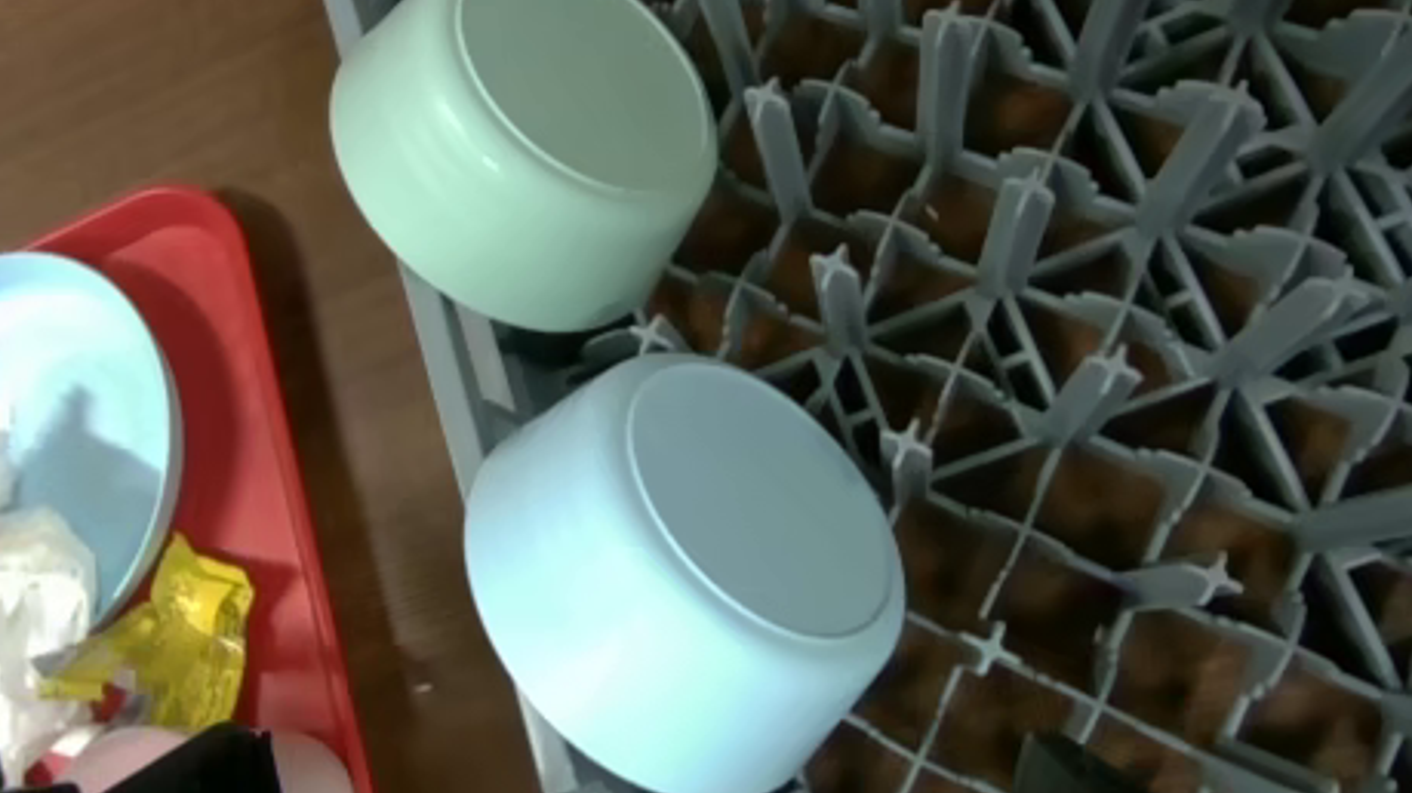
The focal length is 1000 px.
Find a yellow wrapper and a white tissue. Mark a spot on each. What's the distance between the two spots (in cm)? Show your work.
Yellow wrapper: pixel (167, 653), depth ≈ 37.4 cm
White tissue: pixel (4, 564), depth ≈ 37.7 cm
Difference across the image ≈ 7.2 cm
Depth difference = 37.7 - 37.4 = 0.3 cm
Straight-line distance = √(difference across the image² + depth difference²) = √(7.2² + 0.3²) = 7.2 cm
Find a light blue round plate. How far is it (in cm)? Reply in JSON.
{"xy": [23, 333], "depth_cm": 43.9}
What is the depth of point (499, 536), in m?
0.236
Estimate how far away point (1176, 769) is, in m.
0.293
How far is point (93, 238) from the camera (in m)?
0.436
